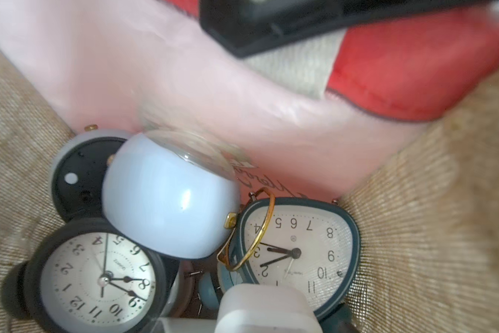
### Camera's-eye view: which sideways move, right or left, would risk hitting the black round clock at (98, 282)?
left

### Should the camera pan right to bring the pale blue round clock at (167, 198) to the centre of the shot?
no

